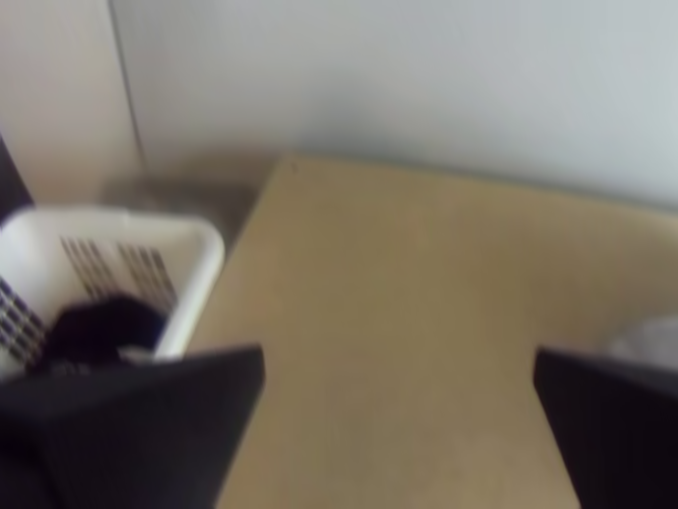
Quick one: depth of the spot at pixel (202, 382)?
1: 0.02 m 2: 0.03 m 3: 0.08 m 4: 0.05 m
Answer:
3
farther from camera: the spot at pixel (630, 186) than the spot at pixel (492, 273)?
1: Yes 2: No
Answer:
1
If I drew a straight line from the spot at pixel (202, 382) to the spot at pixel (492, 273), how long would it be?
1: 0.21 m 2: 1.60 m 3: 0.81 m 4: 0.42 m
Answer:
4
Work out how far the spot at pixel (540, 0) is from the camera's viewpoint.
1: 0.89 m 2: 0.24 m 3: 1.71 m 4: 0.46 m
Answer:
4
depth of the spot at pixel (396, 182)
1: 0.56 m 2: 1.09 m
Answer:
1
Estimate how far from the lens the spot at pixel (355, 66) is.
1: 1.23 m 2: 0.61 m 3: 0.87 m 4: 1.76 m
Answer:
2
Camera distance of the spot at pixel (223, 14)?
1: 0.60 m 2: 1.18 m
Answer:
1
